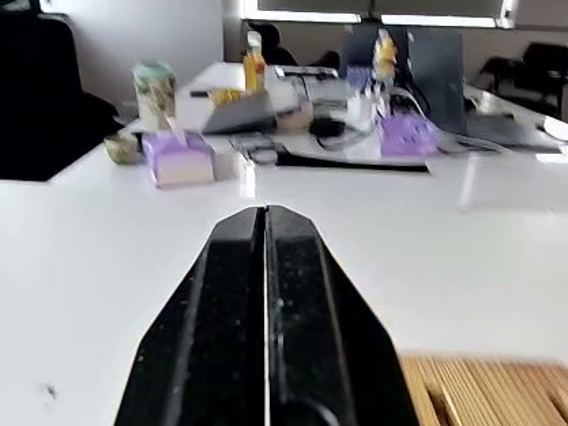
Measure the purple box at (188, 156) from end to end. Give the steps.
Actual size ≈ 10.8 cm
Endpoints: (145, 160), (213, 154)
Size in pixels = √((213 − 145)² + (160 − 154)²) = 68 px
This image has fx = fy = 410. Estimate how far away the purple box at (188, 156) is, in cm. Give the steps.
Distance from the camera = focal length × actual size / size in pixels = 410 × 10.8 / 68 = 65.1 cm
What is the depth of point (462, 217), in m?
0.604
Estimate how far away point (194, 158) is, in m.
0.658
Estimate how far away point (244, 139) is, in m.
0.913
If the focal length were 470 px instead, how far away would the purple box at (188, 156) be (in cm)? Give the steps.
Distance from the camera = focal length × actual size / size in pixels = 470 × 10.8 / 68 = 74.6 cm
